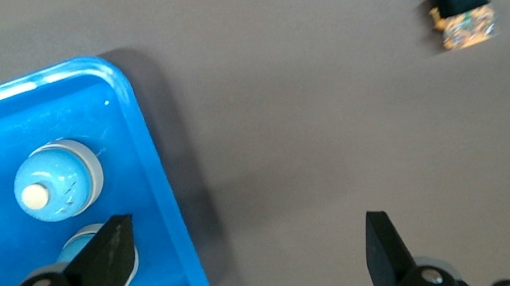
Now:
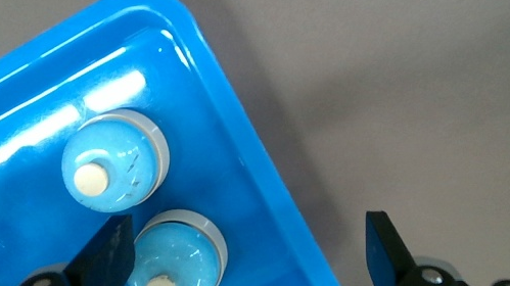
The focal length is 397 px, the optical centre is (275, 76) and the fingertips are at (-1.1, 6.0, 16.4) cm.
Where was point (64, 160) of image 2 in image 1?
[17, 178]
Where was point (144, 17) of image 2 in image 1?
[91, 78]
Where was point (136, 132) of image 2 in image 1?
[77, 162]
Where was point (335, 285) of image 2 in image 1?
out of view
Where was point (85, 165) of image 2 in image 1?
[32, 185]
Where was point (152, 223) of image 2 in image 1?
[79, 233]
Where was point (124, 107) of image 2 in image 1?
[72, 139]
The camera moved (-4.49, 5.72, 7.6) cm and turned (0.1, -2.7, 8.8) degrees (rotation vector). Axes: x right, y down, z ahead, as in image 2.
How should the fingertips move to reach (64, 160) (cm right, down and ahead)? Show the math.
In image 1: (17, 178)
Lens distortion: small
With the camera's turn undone = (17, 178) rotated by (-0.1, 2.7, -8.8) degrees = (61, 212)
Parallax in y = 212 - 160 = 52 px
Pixels from centre = 212 - 76 = 136 px
Depth = (focal length * move down - pixels from centre * move ahead) / parallax = (397 * 5.72 - 136 * 7.6) / 52 = (2270.84 - 1033.6) / 52 = 1237.24 / 52 = 23.8 cm
Right of the camera = (x - centre x) * depth / focal length = (64 - 275) * 23.8 / 397 = -12.6 cm
Down from the camera = (y - centre y) * depth / focal length = (160 - 76) * 23.8 / 397 = 5.0 cm
From the fingertips = (right, down, depth) - fingertips = (-12.6, 5.0, 23.8) - (-1.1, 6.0, 16.4) = (-11.5, -1.0, 7.4) cm
Between the fingers? no
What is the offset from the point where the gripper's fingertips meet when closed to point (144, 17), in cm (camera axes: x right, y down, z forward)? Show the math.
In image 1: (91, 78)
Lens distortion: small
With the camera's turn undone = (91, 78) rotated by (-0.1, 2.7, -8.8) degrees = (116, 105)
Parallax in y = 105 - 17 = 88 px
Pixels from centre = 105 - 76 = 29 px
Depth = (focal length * move down - pixels from centre * move ahead) / parallax = (397 * 5.72 - 29 * 7.6) / 88 = (2270.84 - 220.4) / 88 = 2050.44 / 88 = 23.3 cm
Right of the camera = (x - centre x) * depth / focal length = (144 - 275) * 23.3 / 397 = -7.7 cm
Down from the camera = (y - centre y) * depth / focal length = (17 - 76) * 23.3 / 397 = -3.5 cm
From the fingertips = (right, down, depth) - fingertips = (-7.7, -3.5, 23.3) - (-1.1, 6.0, 16.4) = (-6.6, -9.5, 6.9) cm
Between the fingers? no
